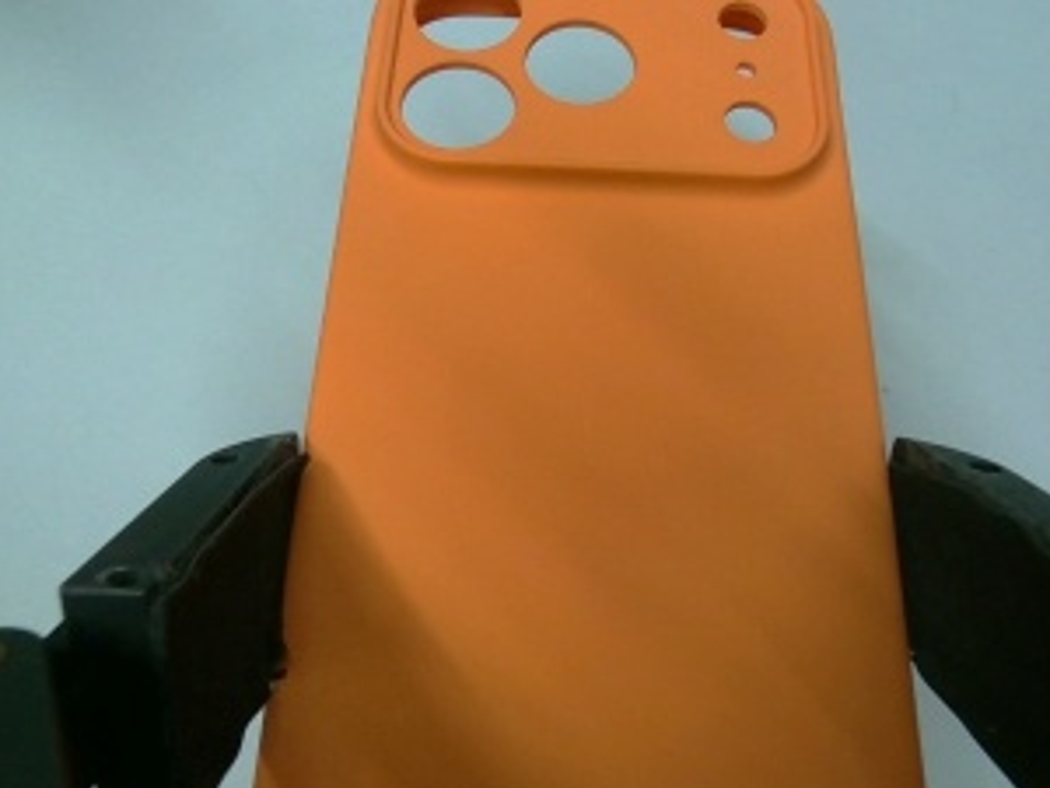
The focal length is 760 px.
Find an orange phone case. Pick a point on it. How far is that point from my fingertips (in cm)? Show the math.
Where the fingertips would meet: pixel (575, 465), depth ≈ 11.2 cm
Orange phone case: pixel (600, 628), depth ≈ 7.9 cm
Forward = object depth − fingertip depth = 7.9 − 11.2 = -3.3 cm
Right of the fingertips ≈ 0.0 cm
Down from the fingertips ≈ 1.5 cm
Total distance = √(forward² + right² + down²) = √((-3.3)² + 0.0² + 1.5²) = 3.6 cm
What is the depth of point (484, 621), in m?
0.079
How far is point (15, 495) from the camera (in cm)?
16.7
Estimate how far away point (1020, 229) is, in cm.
17.9
